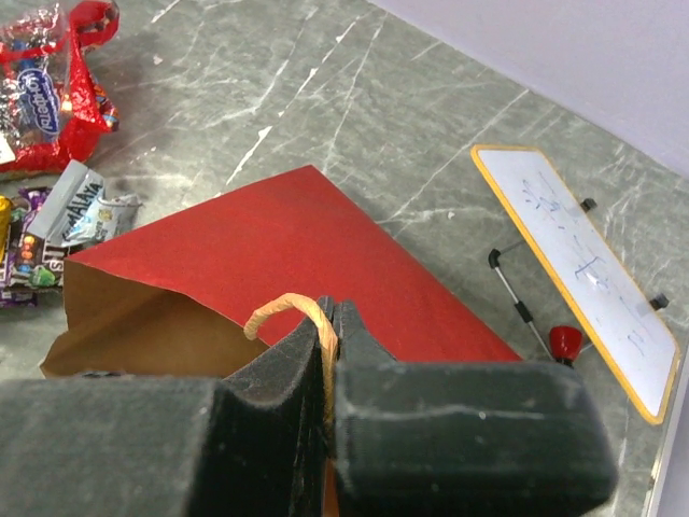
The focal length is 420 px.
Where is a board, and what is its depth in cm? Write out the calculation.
Location: (606, 301)
Endpoints: (503, 146), (669, 393)
Apparent size = √((669 − 503)² + (393 − 146)²) = 298 px
Physical size ≈ 29.6 cm
Depth = focal length × physical size ÷ apparent size = 420 × 29.6 ÷ 298 = 41.7 cm
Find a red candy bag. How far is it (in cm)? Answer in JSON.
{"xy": [56, 112], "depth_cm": 46.7}
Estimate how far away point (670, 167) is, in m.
0.619
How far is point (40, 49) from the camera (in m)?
0.452
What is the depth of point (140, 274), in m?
0.212
